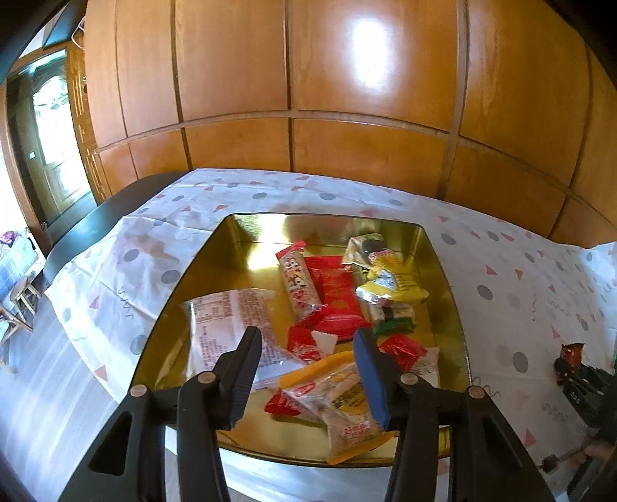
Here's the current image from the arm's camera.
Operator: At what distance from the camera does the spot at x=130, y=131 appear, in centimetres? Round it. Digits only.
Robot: 64
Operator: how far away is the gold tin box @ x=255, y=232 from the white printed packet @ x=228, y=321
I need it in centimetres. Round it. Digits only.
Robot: 18
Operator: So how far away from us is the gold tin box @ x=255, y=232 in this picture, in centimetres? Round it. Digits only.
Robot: 34
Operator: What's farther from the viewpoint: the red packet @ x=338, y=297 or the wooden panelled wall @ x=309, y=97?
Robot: wooden panelled wall
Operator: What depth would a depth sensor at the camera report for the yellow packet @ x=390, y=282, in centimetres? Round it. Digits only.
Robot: 22
